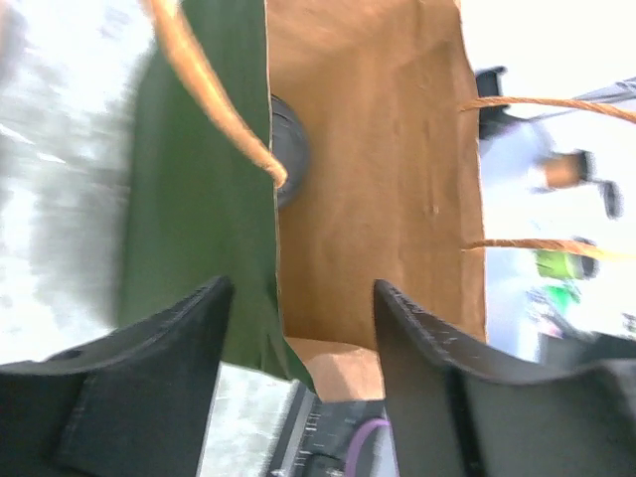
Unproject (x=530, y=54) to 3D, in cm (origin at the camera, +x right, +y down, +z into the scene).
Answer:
(42.6, -37.2, 76.7)

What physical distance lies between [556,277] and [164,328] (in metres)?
0.897

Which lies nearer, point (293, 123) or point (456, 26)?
point (456, 26)

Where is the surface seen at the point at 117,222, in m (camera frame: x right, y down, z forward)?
(-0.174, -0.016, 0.338)

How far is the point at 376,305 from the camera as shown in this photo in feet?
0.459

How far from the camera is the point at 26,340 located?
0.290 meters

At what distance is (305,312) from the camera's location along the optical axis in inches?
11.52

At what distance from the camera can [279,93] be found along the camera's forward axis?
0.315 metres

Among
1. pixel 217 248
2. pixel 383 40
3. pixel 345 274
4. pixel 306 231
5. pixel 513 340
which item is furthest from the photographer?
pixel 513 340

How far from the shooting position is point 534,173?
2.993 ft

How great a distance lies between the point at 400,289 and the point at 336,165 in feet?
0.337

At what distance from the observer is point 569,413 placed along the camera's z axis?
0.039 meters

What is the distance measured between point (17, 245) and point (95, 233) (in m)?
0.054

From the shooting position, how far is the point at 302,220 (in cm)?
30.5

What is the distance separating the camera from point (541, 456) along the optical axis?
4.5 cm

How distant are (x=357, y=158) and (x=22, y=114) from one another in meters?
0.263

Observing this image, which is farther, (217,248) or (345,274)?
(345,274)

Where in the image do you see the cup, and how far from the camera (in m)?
[288, 149], 0.282 m
